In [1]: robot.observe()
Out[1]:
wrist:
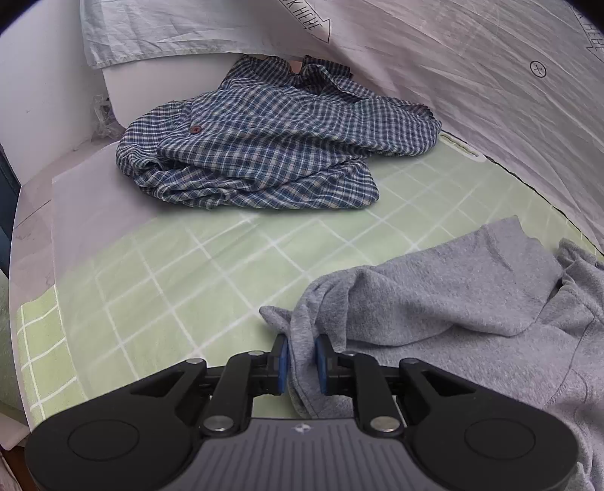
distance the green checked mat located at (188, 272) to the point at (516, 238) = 328 mm.
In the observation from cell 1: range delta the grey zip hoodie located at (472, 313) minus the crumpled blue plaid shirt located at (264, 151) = -76 mm.
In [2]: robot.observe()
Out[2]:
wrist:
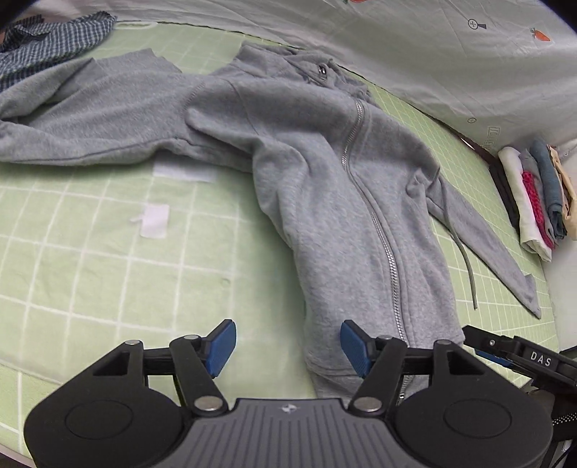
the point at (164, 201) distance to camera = 188 mm.
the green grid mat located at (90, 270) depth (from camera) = 147 mm.
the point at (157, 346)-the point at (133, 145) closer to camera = The point at (157, 346).
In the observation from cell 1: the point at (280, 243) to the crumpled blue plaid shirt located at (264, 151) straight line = 90 mm.
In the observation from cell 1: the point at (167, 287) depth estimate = 199 mm.
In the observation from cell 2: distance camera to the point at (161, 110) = 190 mm.
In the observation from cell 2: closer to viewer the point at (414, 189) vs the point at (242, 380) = The point at (242, 380).
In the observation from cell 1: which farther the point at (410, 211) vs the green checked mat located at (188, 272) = The point at (410, 211).
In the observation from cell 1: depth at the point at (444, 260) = 218 mm.
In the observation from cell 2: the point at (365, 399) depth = 62 mm.
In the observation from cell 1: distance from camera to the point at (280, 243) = 227 mm.
